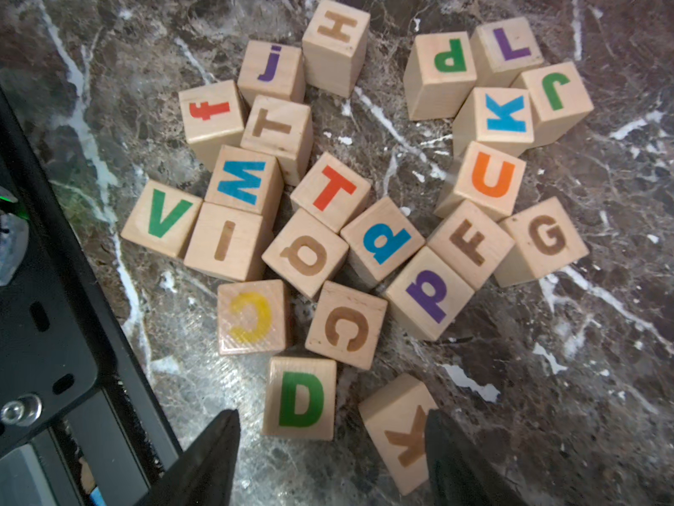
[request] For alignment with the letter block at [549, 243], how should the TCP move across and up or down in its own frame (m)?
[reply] Go 0.103 m right and 0.035 m up.
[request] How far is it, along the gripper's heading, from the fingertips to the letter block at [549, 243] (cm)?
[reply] Still 6.1 cm.
